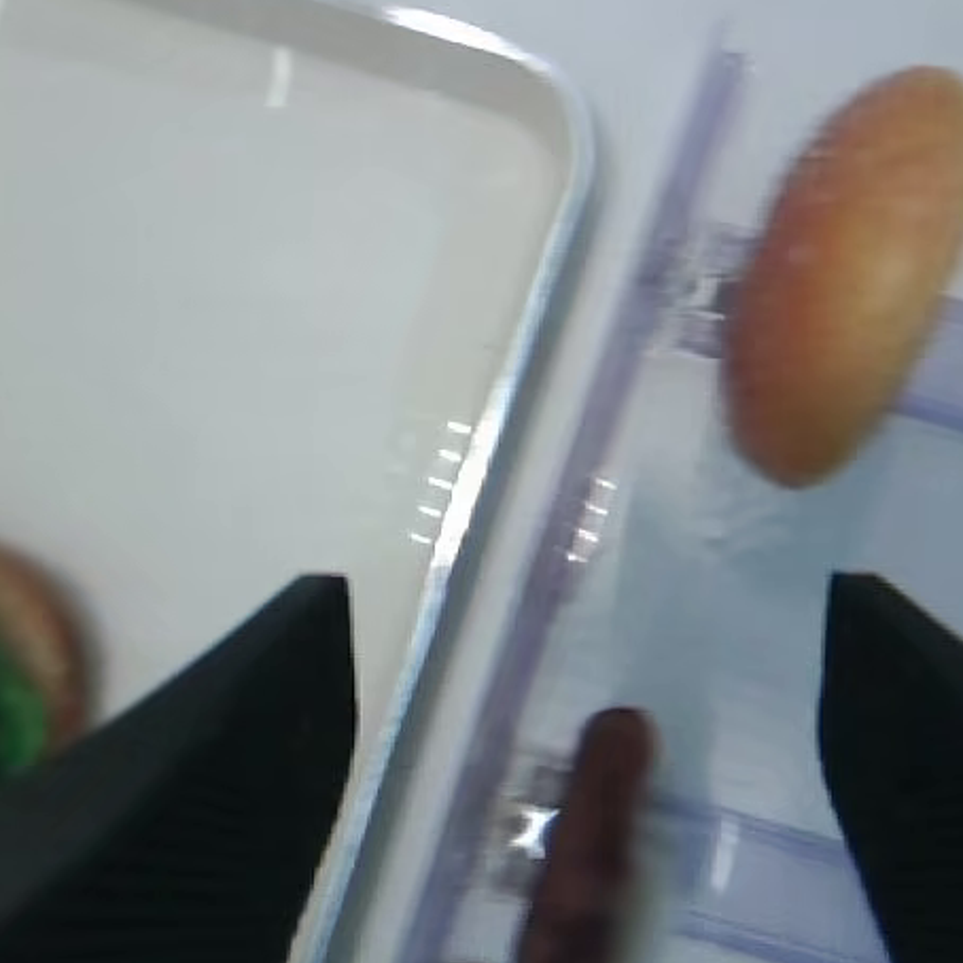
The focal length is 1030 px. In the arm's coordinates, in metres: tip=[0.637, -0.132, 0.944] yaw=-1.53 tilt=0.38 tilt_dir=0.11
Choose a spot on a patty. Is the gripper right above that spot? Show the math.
Patty: pixel (586, 834)
Spot straight below the gripper: (600, 524)
Error right in the picture ~ -0.003 m
Error up in the picture ~ -0.072 m
Picture right, in the arm's axes = (cos(yaw), sin(yaw)) = (cos(-1.53), sin(-1.53)) = (0.041, -0.999)
Picture up, in the arm's axes = (-sin(yaw), cos(yaw)) = (0.999, 0.041)
Move = error right * picture right + error up * picture up = -0.003 * (0.041, -0.999) + (-0.072) * (0.999, 0.041) = (-0.072, 0.000) m
Goal = tip + move = (0.637, -0.132) + (-0.072, 0.000) = (0.565, -0.132) m
Length of the move = sqrt((-0.072)**2 + 0.000**2) = 0.072 m
Lined up (within 0.02 m)? 0.072 >= 0.02, so no
